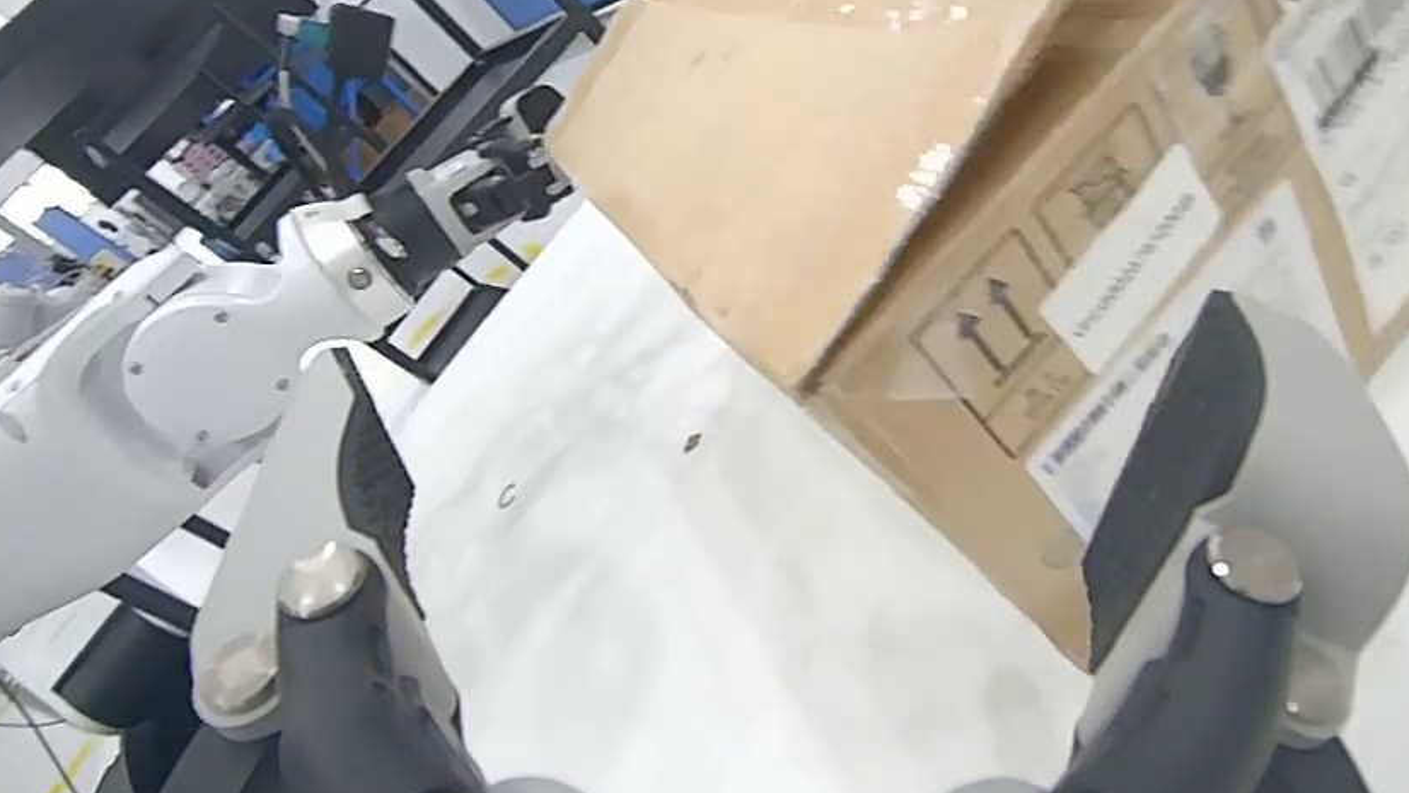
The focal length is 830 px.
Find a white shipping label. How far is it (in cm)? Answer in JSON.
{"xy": [1119, 282], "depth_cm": 19.9}
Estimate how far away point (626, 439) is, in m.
0.509
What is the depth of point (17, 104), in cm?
75.9
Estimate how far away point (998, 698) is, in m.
0.273
